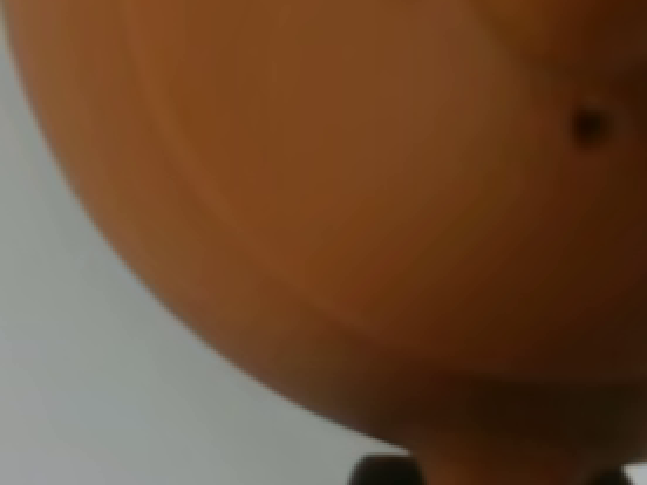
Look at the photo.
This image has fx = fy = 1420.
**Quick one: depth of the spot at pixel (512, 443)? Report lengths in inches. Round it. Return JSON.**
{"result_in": 4}

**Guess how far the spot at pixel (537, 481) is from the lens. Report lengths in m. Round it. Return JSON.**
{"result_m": 0.10}

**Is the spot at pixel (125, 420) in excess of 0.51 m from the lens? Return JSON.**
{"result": false}

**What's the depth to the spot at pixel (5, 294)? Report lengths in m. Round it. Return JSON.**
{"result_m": 0.37}

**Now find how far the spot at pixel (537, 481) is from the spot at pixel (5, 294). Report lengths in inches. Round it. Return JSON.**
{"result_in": 12}

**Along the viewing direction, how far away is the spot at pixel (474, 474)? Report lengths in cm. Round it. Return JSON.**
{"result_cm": 10}

